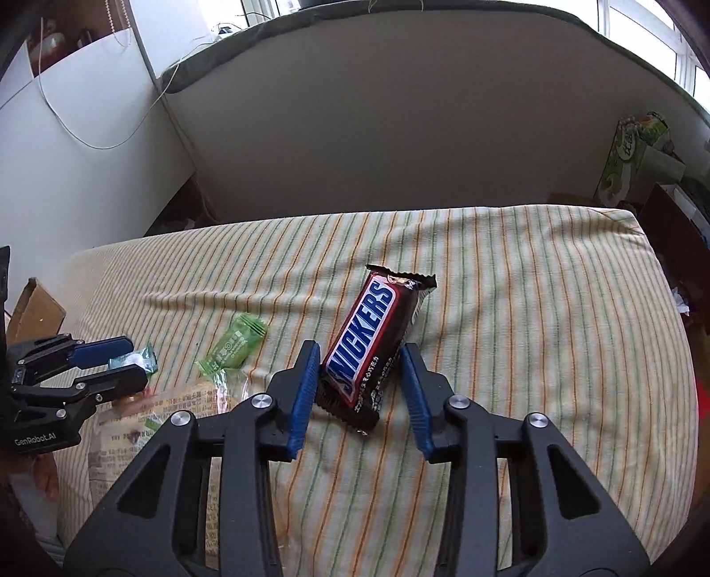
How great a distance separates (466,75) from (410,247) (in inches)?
17.60

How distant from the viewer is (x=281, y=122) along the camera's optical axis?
51.3 centimetres

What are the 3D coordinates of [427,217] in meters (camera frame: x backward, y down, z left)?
(-0.175, -0.042, -0.047)

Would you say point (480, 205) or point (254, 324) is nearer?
point (254, 324)

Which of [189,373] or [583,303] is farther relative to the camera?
[189,373]

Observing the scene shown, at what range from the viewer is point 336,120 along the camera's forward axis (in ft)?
1.626

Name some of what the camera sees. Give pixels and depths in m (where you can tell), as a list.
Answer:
- green bag (629,151)
- cardboard box (33,311)
- table (555,311): 0.119 m

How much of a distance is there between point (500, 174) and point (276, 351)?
0.602 metres

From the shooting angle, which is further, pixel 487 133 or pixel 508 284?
pixel 487 133

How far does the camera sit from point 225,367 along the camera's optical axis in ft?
0.434

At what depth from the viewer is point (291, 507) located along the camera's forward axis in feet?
0.290

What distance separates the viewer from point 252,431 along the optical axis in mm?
63

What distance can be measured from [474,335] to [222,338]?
5.47 inches

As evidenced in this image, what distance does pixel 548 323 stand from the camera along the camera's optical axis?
4.58 inches

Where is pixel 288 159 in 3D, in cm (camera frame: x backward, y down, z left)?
(-59.2, -28.8, 16.2)

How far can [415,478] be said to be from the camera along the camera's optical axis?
9.1 centimetres

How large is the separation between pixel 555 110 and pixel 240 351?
0.651 meters

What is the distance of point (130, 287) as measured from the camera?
19.7 centimetres
